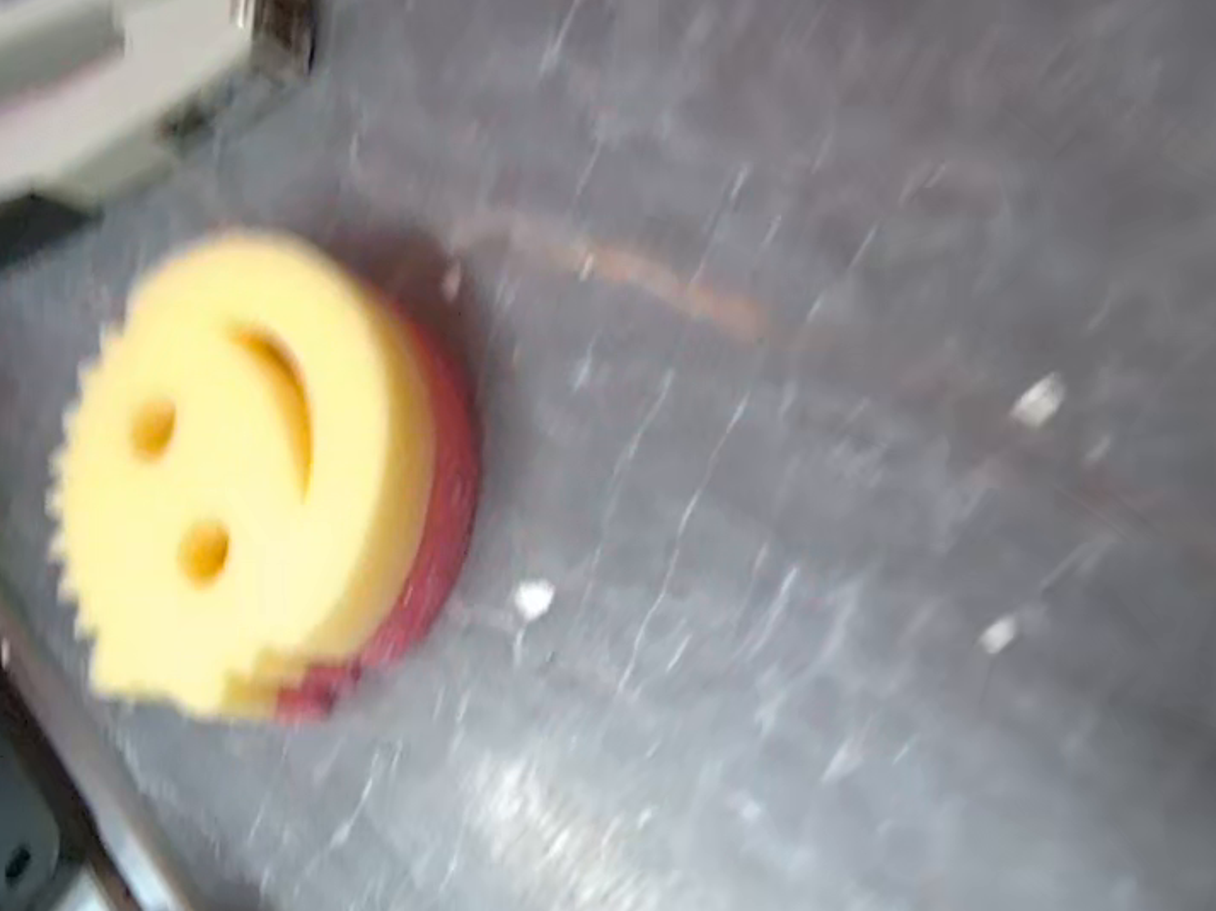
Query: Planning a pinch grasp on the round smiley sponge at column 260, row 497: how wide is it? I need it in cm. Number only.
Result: 10.4
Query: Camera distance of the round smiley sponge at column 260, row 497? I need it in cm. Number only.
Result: 25.6
